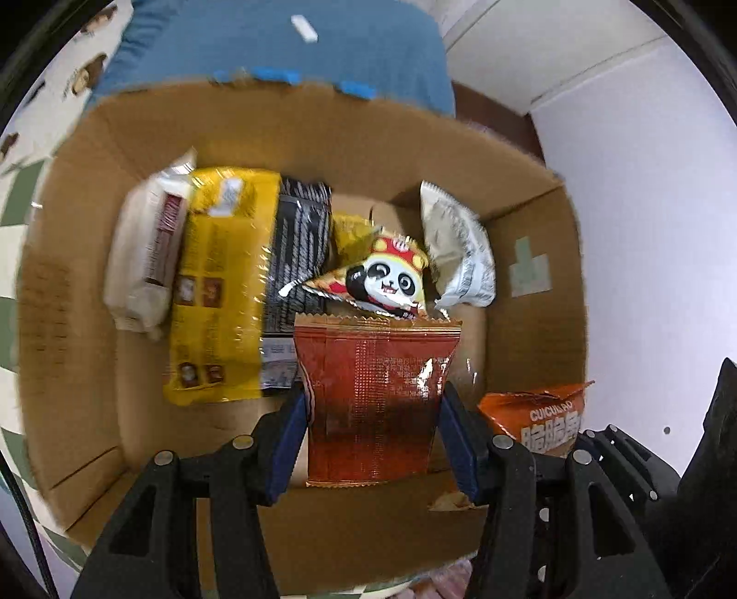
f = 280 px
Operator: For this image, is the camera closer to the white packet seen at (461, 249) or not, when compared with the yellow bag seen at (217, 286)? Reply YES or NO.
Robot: NO
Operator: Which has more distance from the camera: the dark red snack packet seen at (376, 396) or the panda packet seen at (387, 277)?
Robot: panda packet
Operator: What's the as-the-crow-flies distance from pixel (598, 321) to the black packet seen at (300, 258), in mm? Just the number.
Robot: 1783
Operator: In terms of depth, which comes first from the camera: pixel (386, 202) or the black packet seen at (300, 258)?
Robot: black packet seen at (300, 258)
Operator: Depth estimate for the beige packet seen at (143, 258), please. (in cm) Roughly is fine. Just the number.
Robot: 12
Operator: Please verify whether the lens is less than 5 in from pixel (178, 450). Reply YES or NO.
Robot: NO
